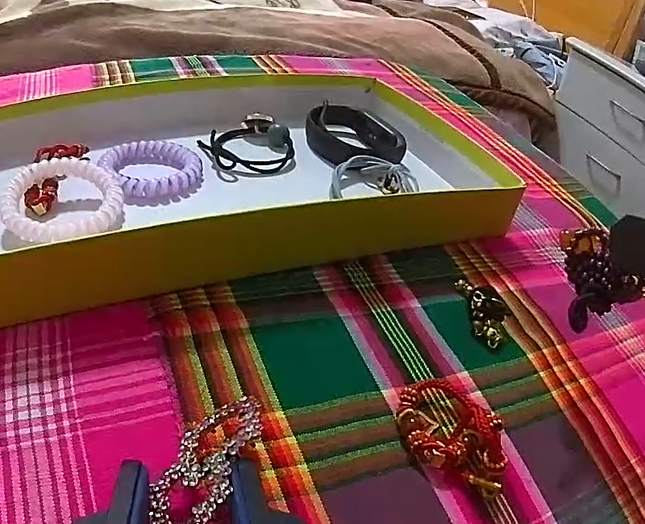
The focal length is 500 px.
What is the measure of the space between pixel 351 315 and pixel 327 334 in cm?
1.6

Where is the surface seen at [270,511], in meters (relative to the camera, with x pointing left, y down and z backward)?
(0.009, 0.050, -0.092)

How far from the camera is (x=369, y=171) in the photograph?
0.276 m

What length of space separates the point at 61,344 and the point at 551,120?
1168 millimetres

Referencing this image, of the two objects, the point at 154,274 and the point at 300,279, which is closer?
the point at 154,274

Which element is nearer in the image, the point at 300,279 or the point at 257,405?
the point at 257,405

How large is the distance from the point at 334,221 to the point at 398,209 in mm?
32

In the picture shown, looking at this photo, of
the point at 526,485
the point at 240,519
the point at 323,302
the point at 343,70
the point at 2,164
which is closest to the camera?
the point at 240,519

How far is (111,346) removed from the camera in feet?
0.512

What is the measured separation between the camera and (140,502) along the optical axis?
90 mm

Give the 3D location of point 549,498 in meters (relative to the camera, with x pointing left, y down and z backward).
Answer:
(-0.085, 0.076, -0.148)

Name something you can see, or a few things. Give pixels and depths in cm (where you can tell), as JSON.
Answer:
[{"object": "small dark charm", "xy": [484, 310], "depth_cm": 20.4}, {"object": "rhinestone hair clip", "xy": [201, 484], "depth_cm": 11.8}, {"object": "black hair tie", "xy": [250, 155]}, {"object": "yellow-green tray", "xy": [222, 266], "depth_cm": 18.5}, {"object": "pink coil tie", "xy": [62, 201]}, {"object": "black band", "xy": [355, 137]}]

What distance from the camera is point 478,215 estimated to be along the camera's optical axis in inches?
9.69

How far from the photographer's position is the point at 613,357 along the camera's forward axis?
21.8 centimetres

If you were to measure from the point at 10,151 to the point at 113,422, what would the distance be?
0.630 ft

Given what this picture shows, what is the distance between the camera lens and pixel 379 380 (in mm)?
172

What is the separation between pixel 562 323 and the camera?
225 millimetres

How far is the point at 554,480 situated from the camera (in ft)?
0.506
